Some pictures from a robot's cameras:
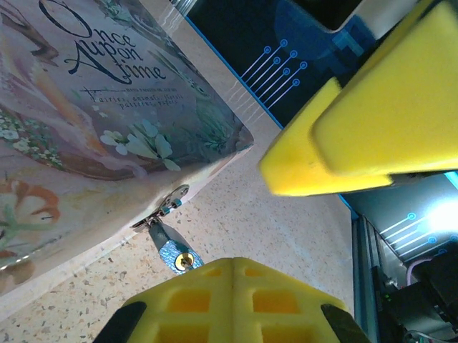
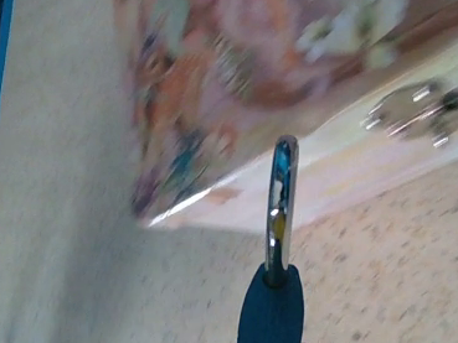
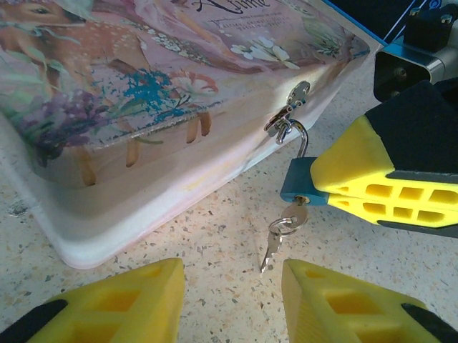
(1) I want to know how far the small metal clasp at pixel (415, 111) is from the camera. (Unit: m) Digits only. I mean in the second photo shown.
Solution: 0.137
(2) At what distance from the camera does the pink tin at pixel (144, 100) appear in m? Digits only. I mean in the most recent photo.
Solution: 0.088
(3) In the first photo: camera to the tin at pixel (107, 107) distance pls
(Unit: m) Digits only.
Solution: 0.127
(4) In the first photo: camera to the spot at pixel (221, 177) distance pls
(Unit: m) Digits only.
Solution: 0.331
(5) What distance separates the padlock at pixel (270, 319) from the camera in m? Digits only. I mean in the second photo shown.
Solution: 0.085
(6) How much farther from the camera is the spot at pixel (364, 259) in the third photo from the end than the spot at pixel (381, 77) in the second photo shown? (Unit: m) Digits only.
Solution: 0.385
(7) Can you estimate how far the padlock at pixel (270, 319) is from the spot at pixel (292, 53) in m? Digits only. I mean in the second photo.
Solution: 0.097
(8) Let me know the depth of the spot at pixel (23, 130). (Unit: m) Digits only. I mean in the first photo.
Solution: 0.091
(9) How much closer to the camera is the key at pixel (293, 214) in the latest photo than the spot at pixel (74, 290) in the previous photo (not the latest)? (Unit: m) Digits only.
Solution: 0.277
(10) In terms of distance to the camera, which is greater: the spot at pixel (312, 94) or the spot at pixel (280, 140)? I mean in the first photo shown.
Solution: spot at pixel (312, 94)
